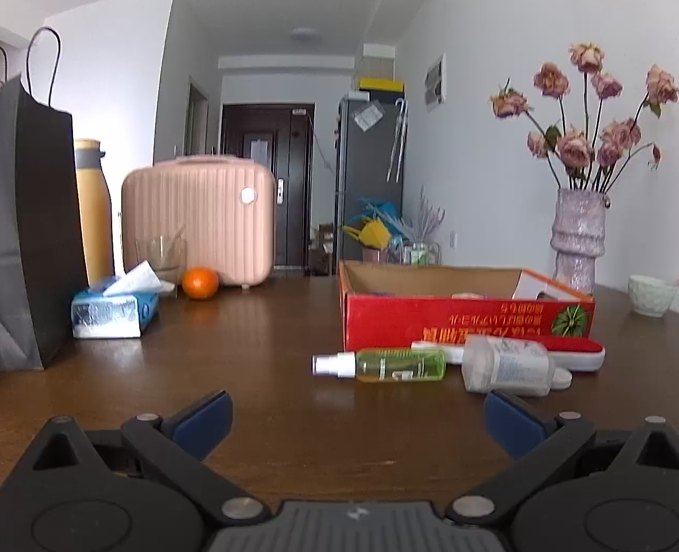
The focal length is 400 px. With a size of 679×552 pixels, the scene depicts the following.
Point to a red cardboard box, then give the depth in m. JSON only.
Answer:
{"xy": [467, 313], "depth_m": 0.428}

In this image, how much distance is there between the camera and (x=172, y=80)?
2782 mm

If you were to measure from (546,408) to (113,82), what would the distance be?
10.858 ft

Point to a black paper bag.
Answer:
(11, 238)

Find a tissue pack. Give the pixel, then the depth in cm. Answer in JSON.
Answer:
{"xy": [112, 311], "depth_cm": 44.7}

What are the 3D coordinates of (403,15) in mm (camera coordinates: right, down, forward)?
(519, -2263, 2856)

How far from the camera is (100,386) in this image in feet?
1.08

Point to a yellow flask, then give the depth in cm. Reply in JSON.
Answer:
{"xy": [94, 207], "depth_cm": 67.7}

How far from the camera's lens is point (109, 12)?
7.515ft

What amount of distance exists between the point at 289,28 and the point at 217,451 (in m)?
4.16

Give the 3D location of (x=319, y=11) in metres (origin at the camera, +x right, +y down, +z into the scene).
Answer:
(-0.214, -2.424, 3.041)

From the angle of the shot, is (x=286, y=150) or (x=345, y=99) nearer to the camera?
(x=345, y=99)

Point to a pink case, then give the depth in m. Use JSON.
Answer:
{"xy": [199, 218], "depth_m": 0.693}

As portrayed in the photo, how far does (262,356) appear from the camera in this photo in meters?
0.43

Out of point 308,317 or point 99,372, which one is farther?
point 308,317

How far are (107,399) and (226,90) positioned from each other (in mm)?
5093

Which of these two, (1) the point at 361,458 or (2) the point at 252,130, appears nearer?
(1) the point at 361,458

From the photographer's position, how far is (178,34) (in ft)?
8.81

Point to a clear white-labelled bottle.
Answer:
(510, 367)

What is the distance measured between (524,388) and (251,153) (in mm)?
4936

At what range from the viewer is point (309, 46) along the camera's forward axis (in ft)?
12.96

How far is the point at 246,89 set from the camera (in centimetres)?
458.1

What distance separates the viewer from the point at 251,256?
723 mm
